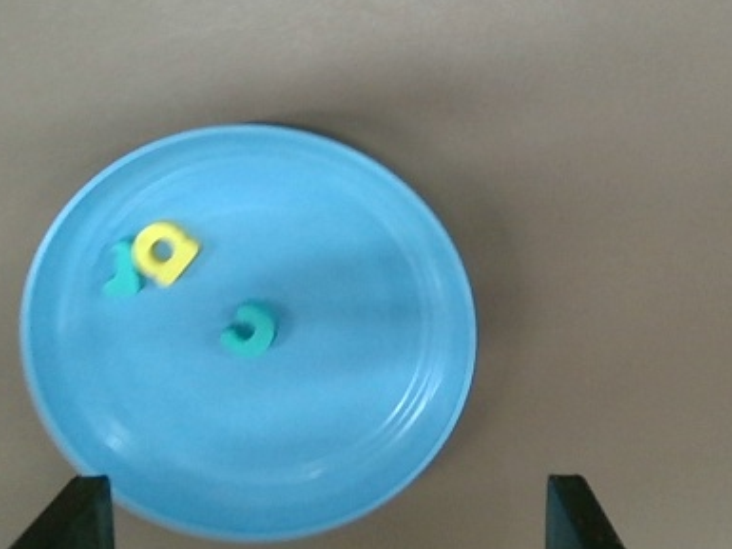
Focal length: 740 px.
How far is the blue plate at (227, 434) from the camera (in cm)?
32.3
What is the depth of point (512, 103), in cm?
33.2
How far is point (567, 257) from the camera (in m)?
0.351
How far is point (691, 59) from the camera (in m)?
0.329
